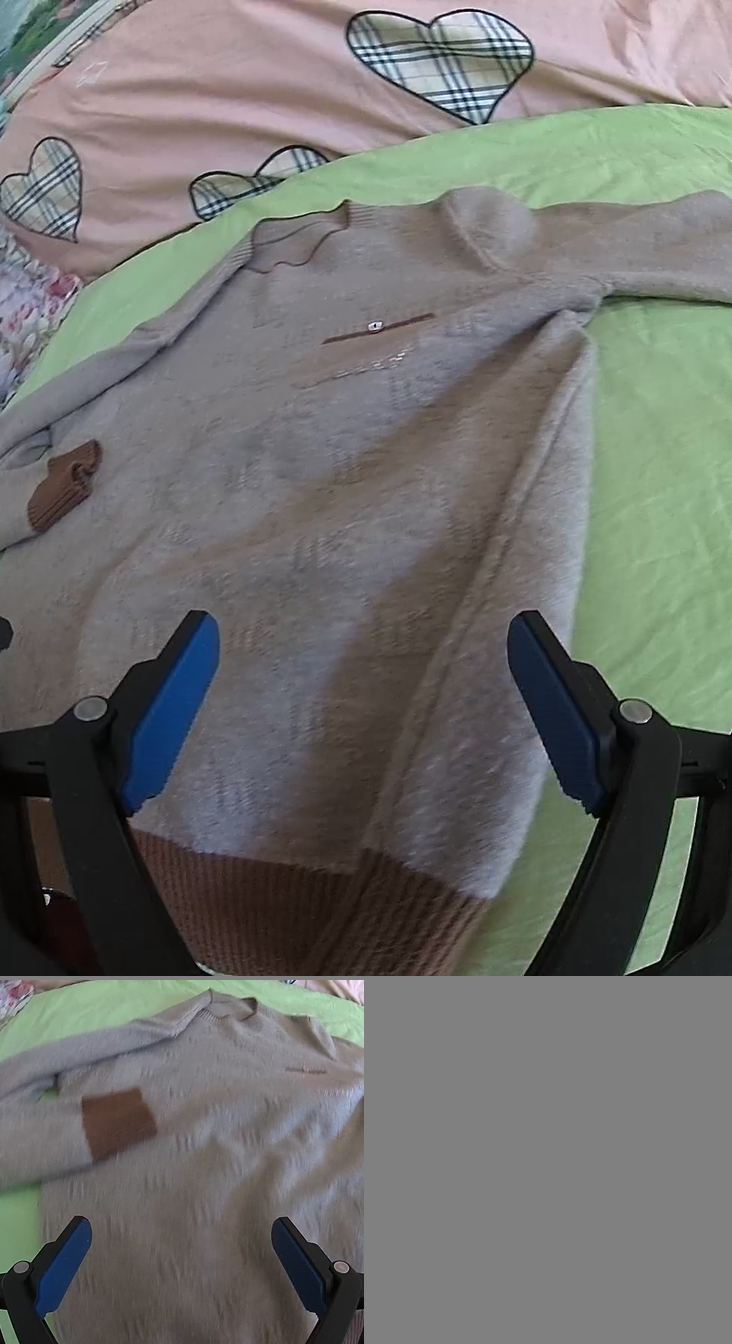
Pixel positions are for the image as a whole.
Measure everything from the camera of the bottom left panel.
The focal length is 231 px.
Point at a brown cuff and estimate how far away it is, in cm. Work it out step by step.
Location: (118, 1123)
Edges: (84, 1131), (150, 1111)
Size in the image = sqrt((150 - 84)**2 + (1131 - 1111)**2) = 69 px
Actual size ~ 6.0 cm
Depth = focal length * actual size / size in the image = 231 * 6.0 / 69 = 20.1 cm
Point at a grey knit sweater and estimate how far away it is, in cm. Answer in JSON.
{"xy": [223, 1164], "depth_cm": 18.8}
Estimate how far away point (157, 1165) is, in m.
0.187
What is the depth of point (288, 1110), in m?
0.217
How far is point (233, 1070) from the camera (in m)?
0.266
